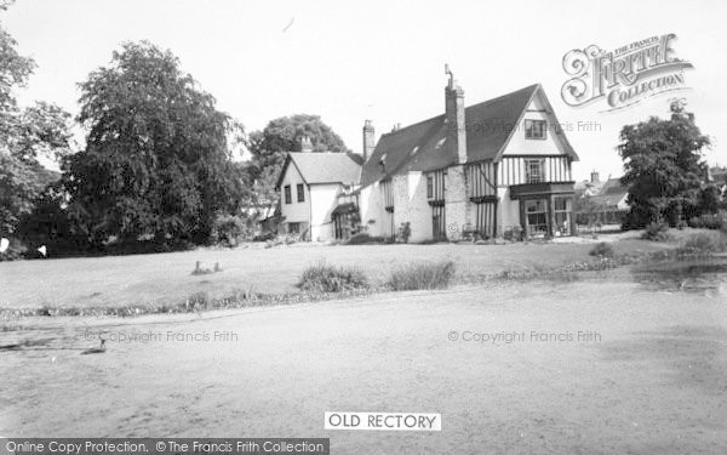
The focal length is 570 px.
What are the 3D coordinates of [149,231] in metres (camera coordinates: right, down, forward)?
(-13.36, 0.23, 35.66)

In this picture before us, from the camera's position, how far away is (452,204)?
36.6m

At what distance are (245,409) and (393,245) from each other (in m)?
27.5

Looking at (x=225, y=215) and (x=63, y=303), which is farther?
(x=225, y=215)

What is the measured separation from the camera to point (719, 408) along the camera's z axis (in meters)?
5.33

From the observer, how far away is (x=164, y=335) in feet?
34.9

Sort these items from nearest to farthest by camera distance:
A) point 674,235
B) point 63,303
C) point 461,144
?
point 63,303, point 674,235, point 461,144

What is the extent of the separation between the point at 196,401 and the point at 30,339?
22.1ft

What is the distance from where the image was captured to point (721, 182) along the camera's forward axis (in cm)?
4403

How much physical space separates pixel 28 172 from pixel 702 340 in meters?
28.9

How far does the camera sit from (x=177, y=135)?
36.8 metres

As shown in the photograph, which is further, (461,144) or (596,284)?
(461,144)

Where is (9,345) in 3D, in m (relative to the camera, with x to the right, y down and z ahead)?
(-6.49, 2.15, 10.45)

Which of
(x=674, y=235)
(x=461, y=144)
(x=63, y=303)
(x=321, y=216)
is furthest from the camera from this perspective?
(x=321, y=216)

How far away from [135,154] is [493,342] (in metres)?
31.0

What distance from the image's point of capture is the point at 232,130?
40.1 metres

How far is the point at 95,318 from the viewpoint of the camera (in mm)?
13672

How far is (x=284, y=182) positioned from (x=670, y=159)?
31.0m

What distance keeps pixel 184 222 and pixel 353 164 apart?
17.3m

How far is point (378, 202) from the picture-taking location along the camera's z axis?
143 feet

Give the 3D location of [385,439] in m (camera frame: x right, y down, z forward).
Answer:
(0.19, 1.84, 4.96)

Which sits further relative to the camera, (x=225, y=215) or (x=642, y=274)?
(x=225, y=215)

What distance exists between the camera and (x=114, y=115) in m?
34.9
